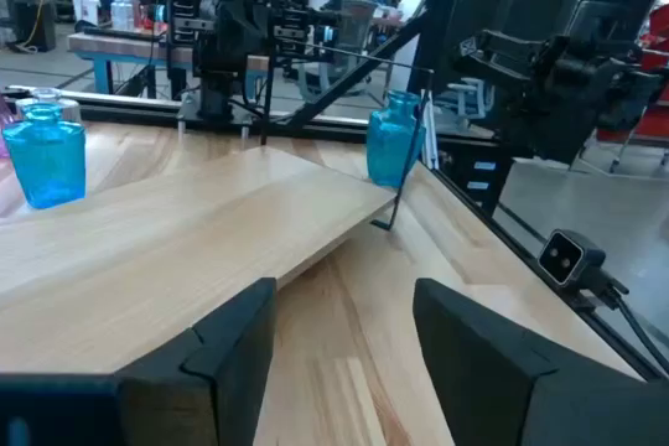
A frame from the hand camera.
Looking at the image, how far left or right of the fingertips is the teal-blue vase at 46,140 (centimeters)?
26.3 centimeters to the left.
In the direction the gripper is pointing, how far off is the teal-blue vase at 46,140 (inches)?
Approximately 11.0 inches.
